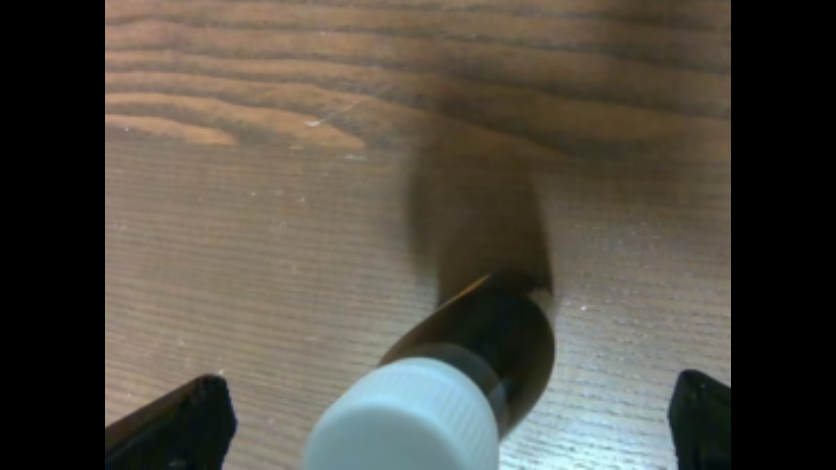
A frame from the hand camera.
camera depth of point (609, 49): 16.1 cm
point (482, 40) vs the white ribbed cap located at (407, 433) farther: point (482, 40)
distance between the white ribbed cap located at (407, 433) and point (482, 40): 14.5 cm
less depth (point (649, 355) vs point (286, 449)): point (649, 355)
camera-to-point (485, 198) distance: 17.5 cm
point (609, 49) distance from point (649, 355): 11.0 cm
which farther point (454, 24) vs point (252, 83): point (252, 83)
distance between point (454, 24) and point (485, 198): 6.8 cm
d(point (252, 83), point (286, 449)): 15.9 cm
